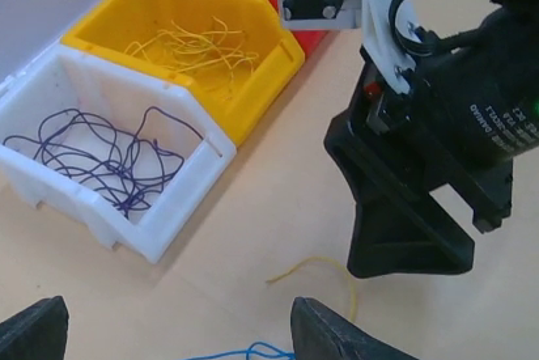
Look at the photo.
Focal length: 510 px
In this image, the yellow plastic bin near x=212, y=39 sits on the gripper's right.
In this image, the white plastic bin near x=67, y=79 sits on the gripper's left.
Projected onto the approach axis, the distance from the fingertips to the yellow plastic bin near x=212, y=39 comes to 39.3cm.
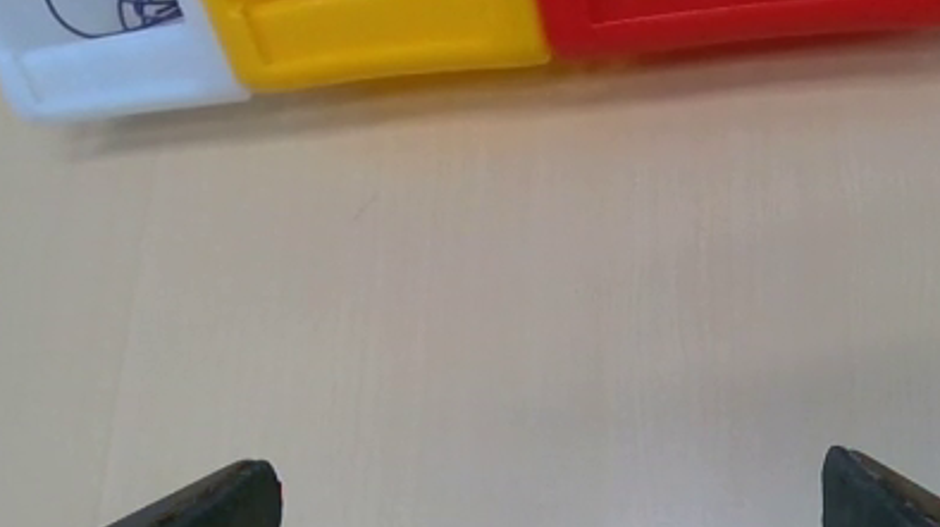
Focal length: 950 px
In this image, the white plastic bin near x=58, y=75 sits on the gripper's left.
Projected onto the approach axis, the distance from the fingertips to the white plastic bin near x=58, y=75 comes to 22.1cm.
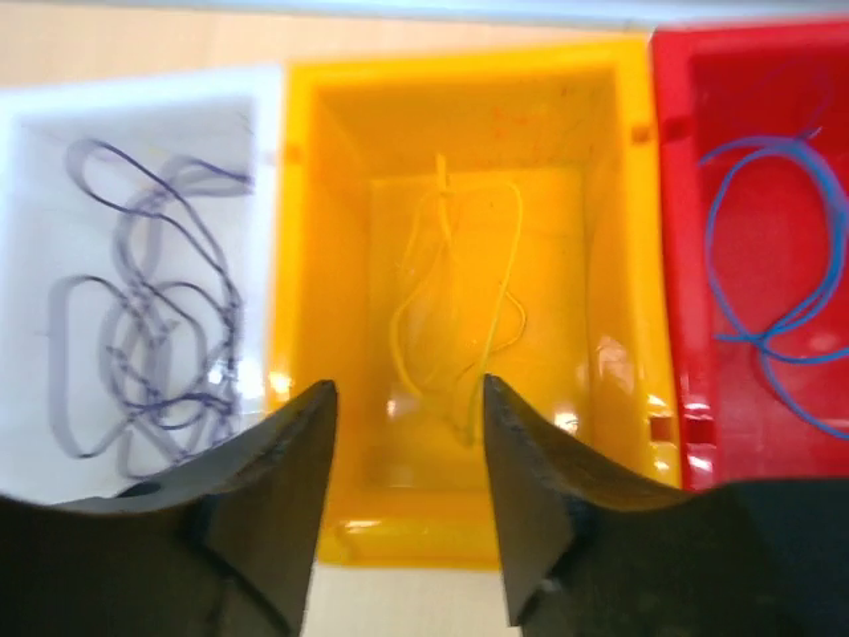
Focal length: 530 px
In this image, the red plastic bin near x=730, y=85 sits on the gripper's right.
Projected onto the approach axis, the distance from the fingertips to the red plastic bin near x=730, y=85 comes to 9.1cm.
